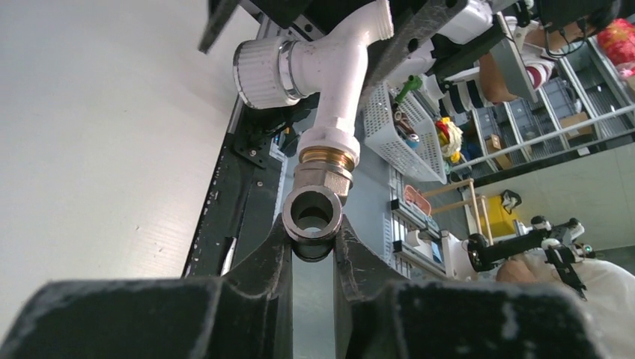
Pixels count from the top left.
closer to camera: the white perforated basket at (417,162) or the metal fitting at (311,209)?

The metal fitting.

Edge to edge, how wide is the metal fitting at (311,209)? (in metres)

Around 0.019 metres.

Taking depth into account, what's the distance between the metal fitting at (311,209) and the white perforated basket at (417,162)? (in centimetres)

Around 84.3 centimetres.

